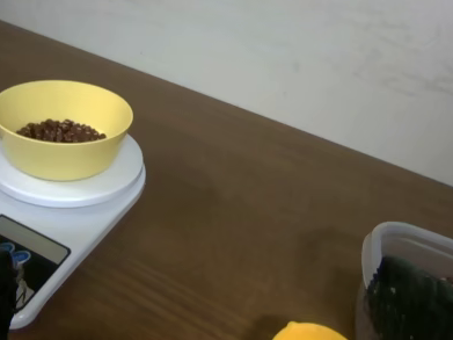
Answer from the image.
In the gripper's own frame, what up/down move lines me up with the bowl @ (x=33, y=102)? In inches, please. Move 2.1 inches down.
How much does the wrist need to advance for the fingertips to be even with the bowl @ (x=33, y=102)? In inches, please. Still 10.7 inches.
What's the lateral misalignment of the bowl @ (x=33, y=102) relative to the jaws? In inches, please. That's 6.4 inches to the left.
